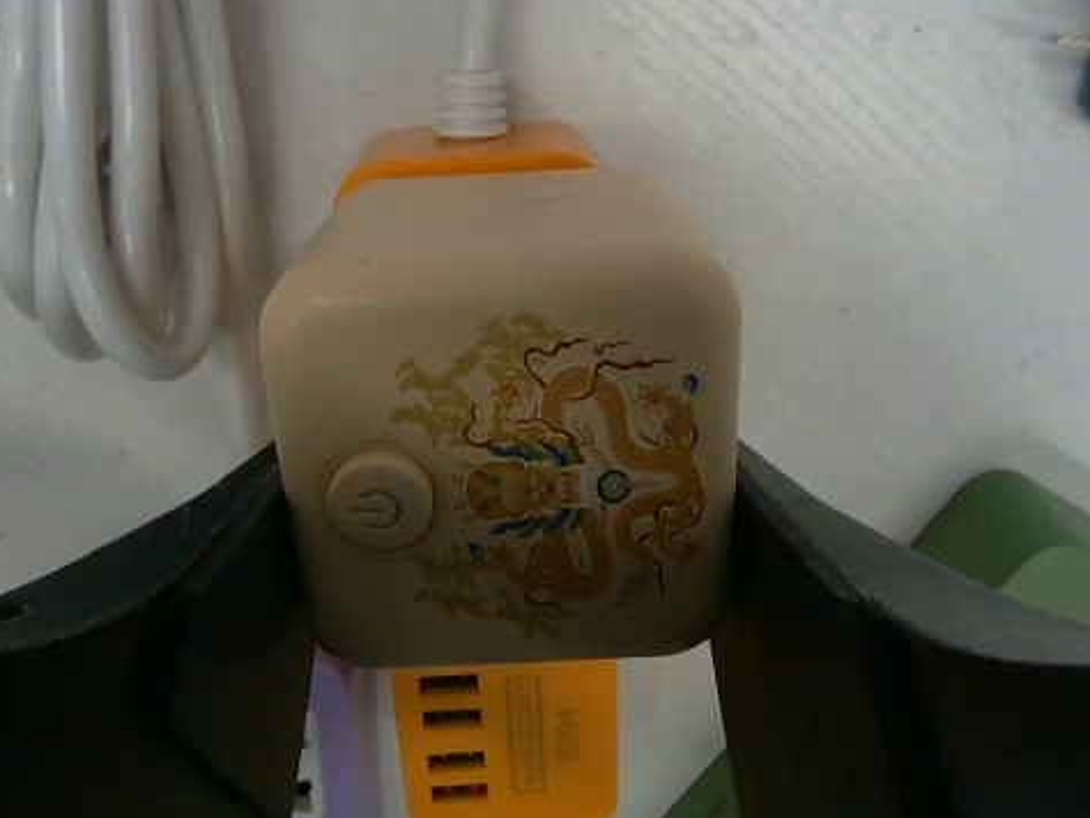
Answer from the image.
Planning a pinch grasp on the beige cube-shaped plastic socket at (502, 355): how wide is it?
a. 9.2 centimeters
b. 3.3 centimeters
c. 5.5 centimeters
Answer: c
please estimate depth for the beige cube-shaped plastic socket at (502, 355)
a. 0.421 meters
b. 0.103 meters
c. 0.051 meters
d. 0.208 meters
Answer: b
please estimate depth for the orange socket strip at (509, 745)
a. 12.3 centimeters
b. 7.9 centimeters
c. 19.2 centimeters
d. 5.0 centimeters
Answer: c
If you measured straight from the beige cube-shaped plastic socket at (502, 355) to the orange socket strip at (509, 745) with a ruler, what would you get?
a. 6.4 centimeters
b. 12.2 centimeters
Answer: b
